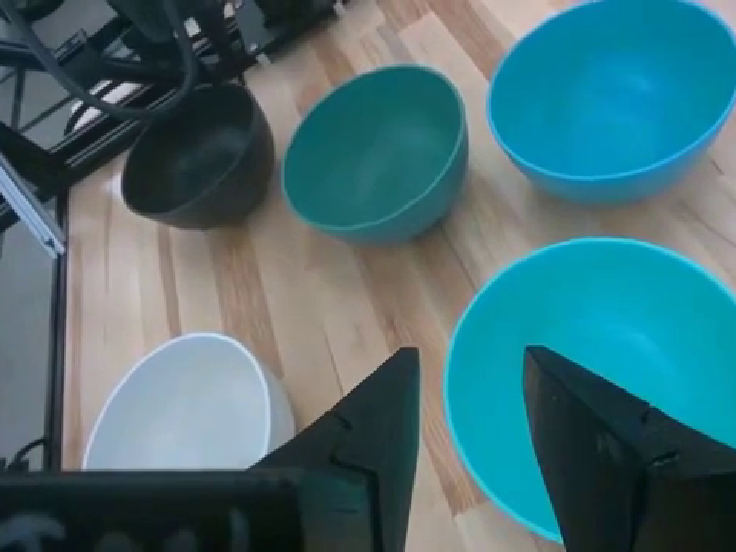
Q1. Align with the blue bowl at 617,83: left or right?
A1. Right, that's it.

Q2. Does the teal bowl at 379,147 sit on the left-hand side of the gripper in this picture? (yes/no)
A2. Yes

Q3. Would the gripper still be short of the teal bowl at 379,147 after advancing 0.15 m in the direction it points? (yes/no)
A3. Yes

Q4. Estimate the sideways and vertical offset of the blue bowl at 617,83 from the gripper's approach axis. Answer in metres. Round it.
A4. Move the gripper 0.13 m right and 0.06 m up.

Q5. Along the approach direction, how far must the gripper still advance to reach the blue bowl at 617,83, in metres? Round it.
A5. 0.30 m or so.

